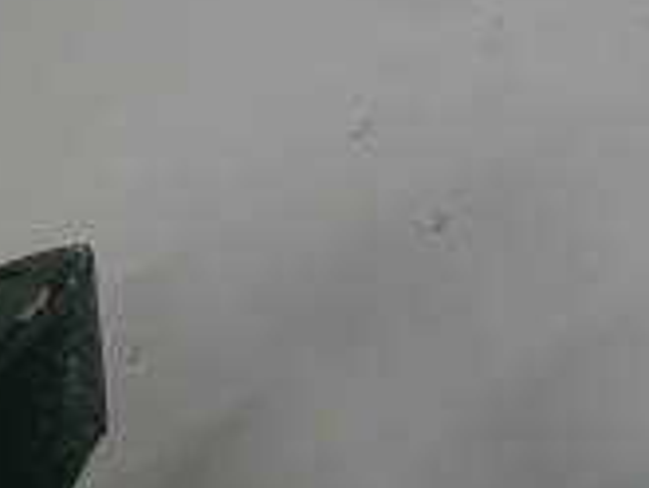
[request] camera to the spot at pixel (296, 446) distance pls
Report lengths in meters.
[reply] about 0.117 m
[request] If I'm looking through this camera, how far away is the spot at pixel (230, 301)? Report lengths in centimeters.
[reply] about 12.8 cm
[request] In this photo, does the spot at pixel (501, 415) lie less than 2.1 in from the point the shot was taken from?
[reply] no
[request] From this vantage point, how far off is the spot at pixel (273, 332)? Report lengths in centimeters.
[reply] about 12.6 cm
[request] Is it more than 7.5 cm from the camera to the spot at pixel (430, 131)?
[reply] yes
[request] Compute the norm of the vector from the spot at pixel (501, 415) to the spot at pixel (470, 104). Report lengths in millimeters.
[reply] about 57 mm
